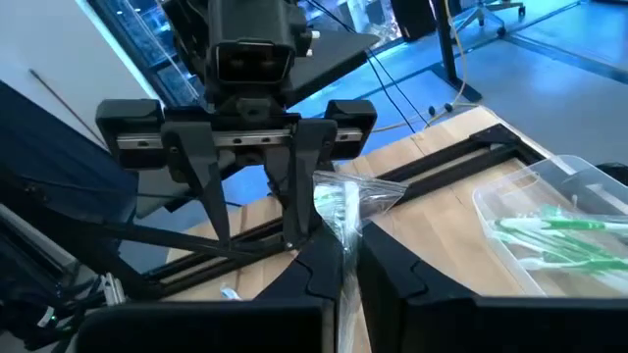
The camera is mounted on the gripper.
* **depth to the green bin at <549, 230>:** 0.37 metres
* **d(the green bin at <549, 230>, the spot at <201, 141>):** 0.40 metres
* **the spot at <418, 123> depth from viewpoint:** 2.24 metres
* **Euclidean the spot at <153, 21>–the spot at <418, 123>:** 2.72 metres
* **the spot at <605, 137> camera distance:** 1.53 metres
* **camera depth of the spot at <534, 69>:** 2.19 metres
